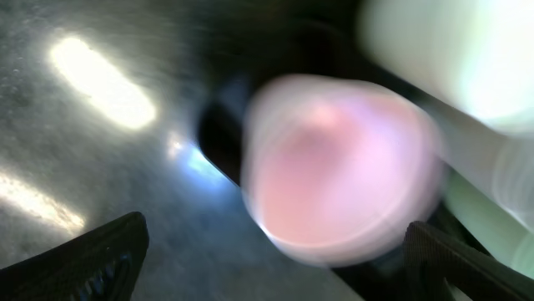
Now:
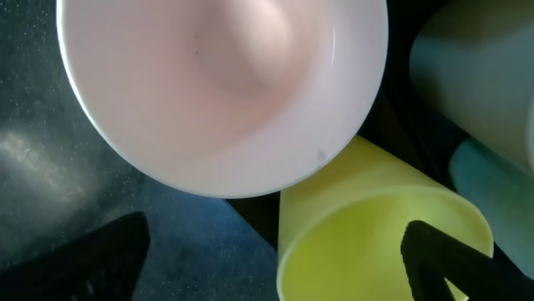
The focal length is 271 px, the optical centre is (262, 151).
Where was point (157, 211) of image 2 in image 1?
[201, 238]
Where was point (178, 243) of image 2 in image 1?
[218, 261]
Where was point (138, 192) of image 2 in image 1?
[185, 225]
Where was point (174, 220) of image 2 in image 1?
[215, 243]
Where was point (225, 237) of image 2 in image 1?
[257, 250]
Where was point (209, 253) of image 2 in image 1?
[244, 265]
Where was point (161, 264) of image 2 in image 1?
[205, 280]
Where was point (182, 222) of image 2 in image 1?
[221, 244]
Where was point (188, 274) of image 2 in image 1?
[227, 285]
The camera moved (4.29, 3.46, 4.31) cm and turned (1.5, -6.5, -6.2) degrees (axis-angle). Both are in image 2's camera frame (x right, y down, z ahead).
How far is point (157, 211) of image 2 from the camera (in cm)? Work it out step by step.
Same point in image 1: (201, 238)
Lens distortion: small
With the camera's turn undone = (201, 238) rotated by (-1.5, 6.5, 6.2) degrees = (223, 239)
Parallax in x = 223 - 157 = 66 px
Pixels from centre = 223 - 262 = -39 px
Depth = (focal length · move right - pixels from centre · move ahead) / parallax = (271 · 4.29 - (-39) · 4.31) / 66 = (1162.59 - (-168.09)) / 66 = 1330.68 / 66 = 20.2 cm
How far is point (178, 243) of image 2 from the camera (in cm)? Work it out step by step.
Same point in image 1: (218, 261)
Lens distortion: small
With the camera's turn undone = (218, 261) rotated by (-1.5, 6.5, 6.2) degrees = (237, 264)
Parallax in x = 237 - 178 = 59 px
Pixels from centre = 237 - 262 = -25 px
Depth = (focal length · move right - pixels from centre · move ahead) / parallax = (271 · 4.29 - (-25) · 4.31) / 59 = (1162.59 - (-107.75)) / 59 = 1270.34 / 59 = 21.5 cm
